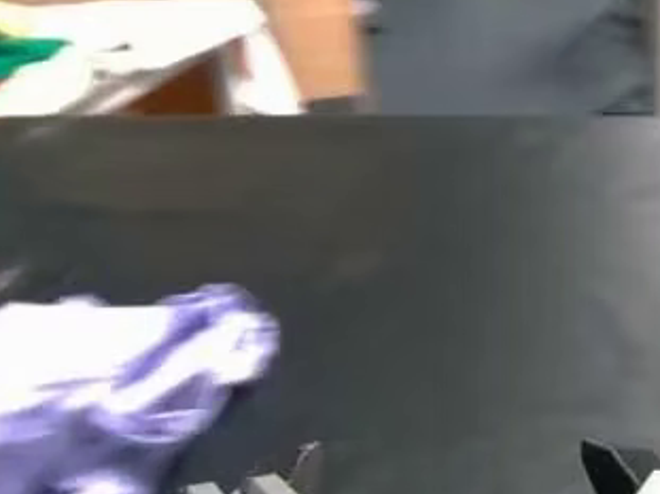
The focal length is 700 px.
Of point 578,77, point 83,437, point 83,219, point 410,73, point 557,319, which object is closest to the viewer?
point 83,437

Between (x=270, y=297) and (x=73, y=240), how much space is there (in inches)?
7.20

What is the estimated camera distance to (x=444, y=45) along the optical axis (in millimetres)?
3471

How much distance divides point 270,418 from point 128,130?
43.9cm

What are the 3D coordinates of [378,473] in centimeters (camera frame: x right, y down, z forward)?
(2.2, 9.9, 29.9)

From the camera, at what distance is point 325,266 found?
0.45m

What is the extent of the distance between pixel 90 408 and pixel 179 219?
0.879ft

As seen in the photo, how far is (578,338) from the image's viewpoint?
351 mm

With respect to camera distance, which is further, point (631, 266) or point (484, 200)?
point (484, 200)

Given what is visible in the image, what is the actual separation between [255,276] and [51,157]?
12.41 inches

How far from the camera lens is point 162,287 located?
1.504ft

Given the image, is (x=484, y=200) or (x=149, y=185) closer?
(x=484, y=200)

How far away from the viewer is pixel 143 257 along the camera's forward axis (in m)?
0.49

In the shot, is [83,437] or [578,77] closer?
[83,437]

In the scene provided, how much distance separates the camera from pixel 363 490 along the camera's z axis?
29.4cm

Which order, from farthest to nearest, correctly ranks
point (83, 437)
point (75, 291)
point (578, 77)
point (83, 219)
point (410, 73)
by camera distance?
point (410, 73), point (578, 77), point (83, 219), point (75, 291), point (83, 437)

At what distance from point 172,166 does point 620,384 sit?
42.1 centimetres

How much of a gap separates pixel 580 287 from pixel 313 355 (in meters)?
0.16

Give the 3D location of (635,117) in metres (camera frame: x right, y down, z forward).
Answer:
(0.247, -0.105, 0.544)

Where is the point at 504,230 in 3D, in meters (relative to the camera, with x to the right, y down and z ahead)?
(0.114, -0.011, 0.448)

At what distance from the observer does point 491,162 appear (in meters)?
0.53

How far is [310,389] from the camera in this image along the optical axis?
35.4 cm

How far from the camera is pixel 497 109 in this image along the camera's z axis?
2695mm
